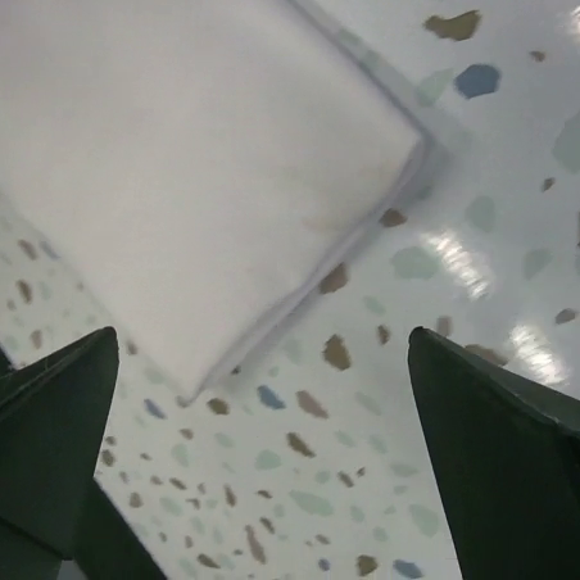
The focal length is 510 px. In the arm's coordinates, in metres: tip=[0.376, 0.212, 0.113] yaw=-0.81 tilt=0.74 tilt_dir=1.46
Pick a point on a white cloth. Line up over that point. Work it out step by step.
White cloth: at (203, 155)
Going straight down, the gripper lands at: (375, 258)
Gap right in the picture ≈ -0.094 m
Gap up in the picture ≈ 0.042 m
Picture right, in the arm's axes = (cos(yaw), sin(yaw)) = (cos(-0.81), sin(-0.81)) = (0.689, -0.724)
Picture up, in the arm's axes = (-sin(yaw), cos(yaw)) = (0.724, 0.689)
Move = gap right × picture right + gap up × picture up = -0.094 × (0.689, -0.724) + 0.042 × (0.724, 0.689) = (-0.034, 0.097) m
Goal = tip + move = (0.376, 0.212) + (-0.034, 0.097) = (0.342, 0.309) m
Distance to move = √((-0.034)² + 0.097²) = 0.103 m
Lined up before moving (within 0.02 m)? 0.103 ≥ 0.02, so no
